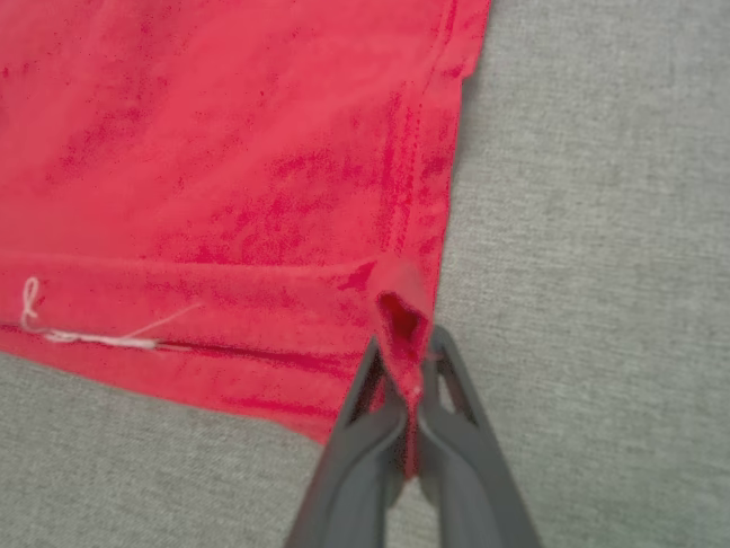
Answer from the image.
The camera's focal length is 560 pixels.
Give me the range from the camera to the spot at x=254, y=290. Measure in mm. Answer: Approx. 164 millimeters
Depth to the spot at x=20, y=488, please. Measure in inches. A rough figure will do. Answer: Approx. 7 inches
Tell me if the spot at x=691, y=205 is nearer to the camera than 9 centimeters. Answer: No
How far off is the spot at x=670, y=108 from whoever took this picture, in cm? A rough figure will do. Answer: Approx. 17 centimeters
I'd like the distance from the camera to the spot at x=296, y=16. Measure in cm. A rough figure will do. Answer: Approx. 22 centimeters
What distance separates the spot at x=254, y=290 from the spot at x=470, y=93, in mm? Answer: Approx. 99 millimeters
